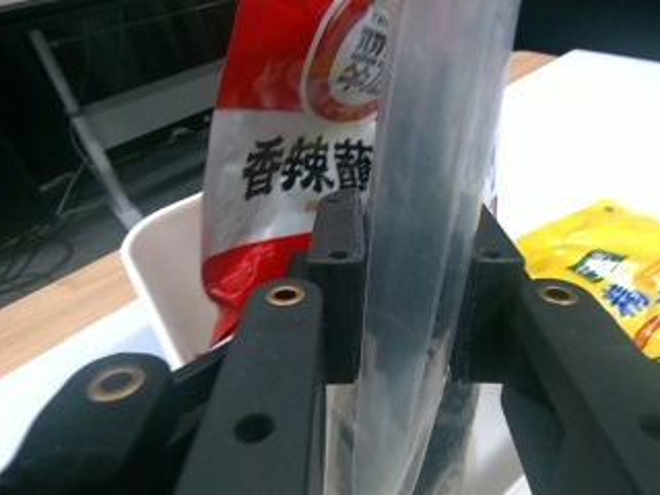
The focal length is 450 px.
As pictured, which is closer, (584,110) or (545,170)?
(545,170)

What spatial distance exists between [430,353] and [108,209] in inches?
68.42

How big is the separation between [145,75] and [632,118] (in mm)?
1486

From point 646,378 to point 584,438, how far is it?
0.48 inches

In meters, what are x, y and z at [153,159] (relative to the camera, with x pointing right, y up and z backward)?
(-0.708, 0.356, -1.869)

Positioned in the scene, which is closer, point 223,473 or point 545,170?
point 223,473

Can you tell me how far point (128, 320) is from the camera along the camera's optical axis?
28.8 centimetres

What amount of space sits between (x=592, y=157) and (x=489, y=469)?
0.298 metres

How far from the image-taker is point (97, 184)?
164.3cm

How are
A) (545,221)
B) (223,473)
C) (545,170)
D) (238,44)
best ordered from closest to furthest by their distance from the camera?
(223,473)
(238,44)
(545,221)
(545,170)

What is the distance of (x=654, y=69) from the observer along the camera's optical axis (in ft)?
1.673

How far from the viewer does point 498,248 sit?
0.273 feet

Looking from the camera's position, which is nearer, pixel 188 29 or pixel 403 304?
pixel 403 304

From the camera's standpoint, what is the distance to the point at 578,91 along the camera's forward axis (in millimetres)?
477

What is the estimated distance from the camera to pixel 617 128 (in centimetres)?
40.2

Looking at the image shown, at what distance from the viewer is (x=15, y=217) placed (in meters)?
1.476

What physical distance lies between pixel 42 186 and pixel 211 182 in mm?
1619

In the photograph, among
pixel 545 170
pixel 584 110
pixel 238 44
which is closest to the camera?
pixel 238 44

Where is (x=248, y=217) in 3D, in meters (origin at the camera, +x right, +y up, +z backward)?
(-0.033, 0.012, -0.187)

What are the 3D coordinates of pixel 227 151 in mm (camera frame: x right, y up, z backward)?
(-36, 35, -165)

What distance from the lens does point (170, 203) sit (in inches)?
61.97

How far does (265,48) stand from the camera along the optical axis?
152 millimetres

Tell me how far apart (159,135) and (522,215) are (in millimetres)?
1819
